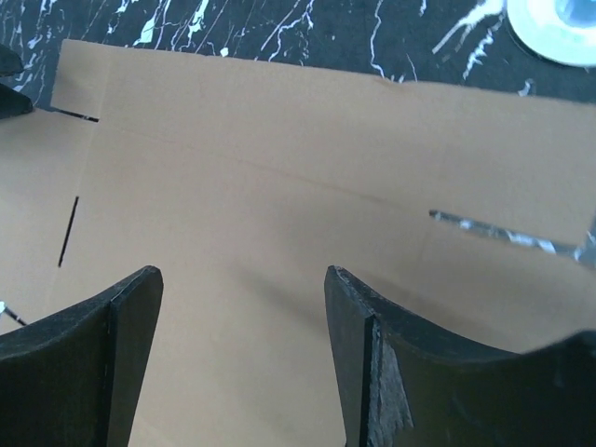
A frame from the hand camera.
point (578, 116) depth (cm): 17.4
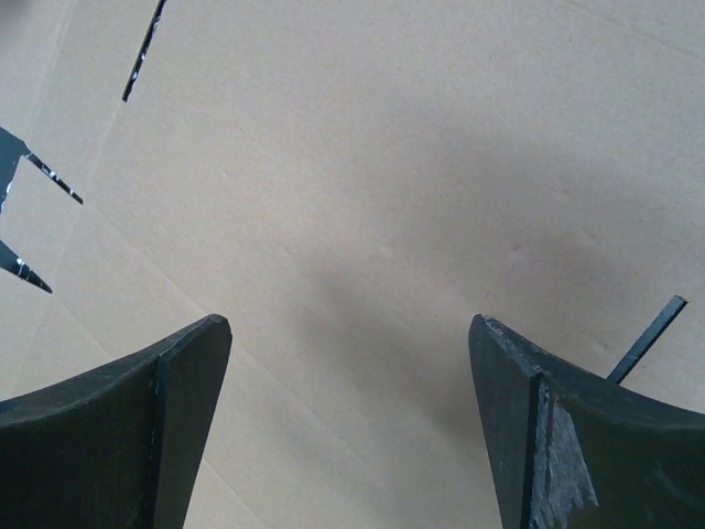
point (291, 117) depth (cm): 20.8
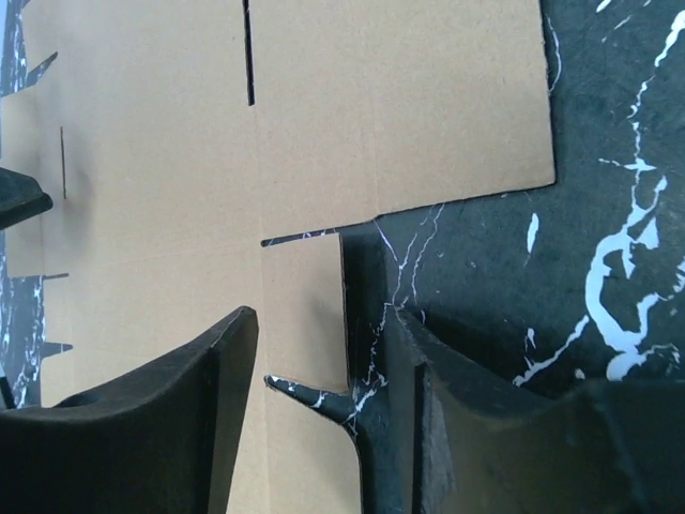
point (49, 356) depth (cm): 41.6
